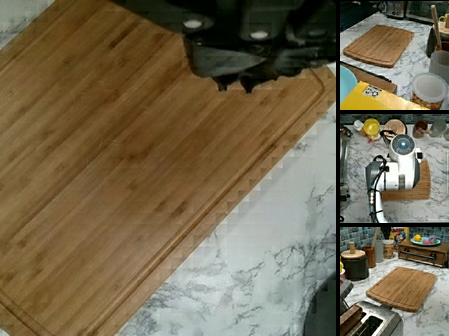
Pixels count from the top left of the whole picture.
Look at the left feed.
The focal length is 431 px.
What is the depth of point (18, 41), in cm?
47.3
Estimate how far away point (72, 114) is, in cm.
45.1
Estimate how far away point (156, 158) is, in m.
0.438
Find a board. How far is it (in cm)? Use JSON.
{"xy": [88, 189], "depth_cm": 43.4}
